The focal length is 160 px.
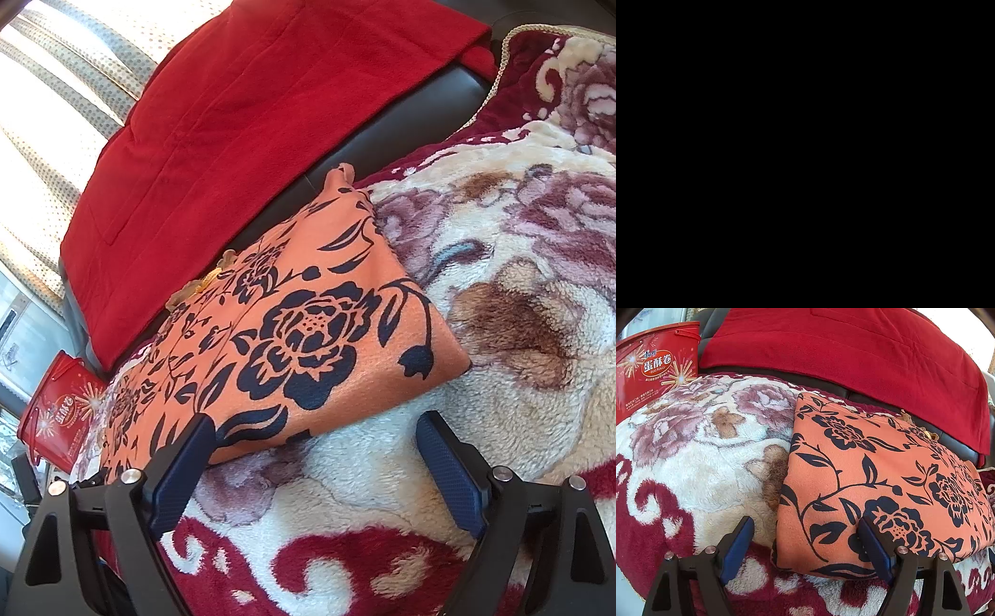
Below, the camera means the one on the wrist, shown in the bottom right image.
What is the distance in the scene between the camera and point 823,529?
0.10 m

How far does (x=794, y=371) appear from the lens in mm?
371

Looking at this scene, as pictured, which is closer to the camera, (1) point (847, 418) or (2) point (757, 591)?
(2) point (757, 591)

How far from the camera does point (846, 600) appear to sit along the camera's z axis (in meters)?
0.08

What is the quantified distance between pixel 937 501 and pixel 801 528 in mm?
139

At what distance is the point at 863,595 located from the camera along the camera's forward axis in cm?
8.4

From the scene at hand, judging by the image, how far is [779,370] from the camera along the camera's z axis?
373 mm

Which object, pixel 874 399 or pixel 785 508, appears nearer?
pixel 785 508

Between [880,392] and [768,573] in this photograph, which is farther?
[880,392]

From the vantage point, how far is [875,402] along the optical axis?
0.37 metres

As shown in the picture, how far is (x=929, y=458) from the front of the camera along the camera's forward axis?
0.522 ft

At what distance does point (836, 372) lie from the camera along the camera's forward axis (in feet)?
1.20

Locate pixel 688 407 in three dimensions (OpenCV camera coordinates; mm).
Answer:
(-179, -89, 182)

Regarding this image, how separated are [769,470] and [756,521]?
50 mm

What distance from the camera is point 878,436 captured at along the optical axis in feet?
0.61

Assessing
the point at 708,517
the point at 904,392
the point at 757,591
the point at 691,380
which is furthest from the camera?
the point at 904,392

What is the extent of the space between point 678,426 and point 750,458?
107 mm

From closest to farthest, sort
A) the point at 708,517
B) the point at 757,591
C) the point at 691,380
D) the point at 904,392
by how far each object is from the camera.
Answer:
the point at 757,591 → the point at 708,517 → the point at 691,380 → the point at 904,392

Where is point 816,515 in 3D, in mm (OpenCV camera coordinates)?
(8, 37, 102)

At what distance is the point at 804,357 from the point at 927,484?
41.0 cm

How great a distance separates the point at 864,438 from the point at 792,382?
293 mm

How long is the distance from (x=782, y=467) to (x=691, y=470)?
0.289 ft

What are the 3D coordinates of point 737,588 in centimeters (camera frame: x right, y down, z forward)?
(-4.6, 8.3, 7.2)
